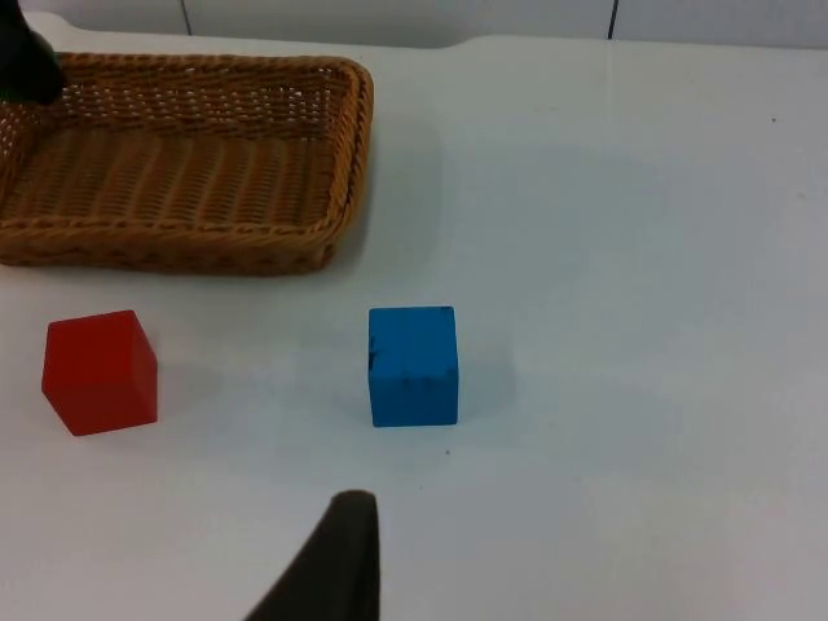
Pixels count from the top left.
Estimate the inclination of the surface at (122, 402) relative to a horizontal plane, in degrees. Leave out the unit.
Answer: 84
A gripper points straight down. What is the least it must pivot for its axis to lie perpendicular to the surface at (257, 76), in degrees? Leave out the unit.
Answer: 77
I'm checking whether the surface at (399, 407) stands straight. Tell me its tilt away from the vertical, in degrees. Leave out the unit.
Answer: 3
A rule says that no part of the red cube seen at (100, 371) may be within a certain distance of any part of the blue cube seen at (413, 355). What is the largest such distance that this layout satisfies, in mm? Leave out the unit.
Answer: 125
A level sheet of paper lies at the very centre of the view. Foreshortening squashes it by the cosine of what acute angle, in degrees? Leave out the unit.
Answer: 42
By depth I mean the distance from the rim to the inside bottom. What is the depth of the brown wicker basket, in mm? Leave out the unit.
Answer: 55
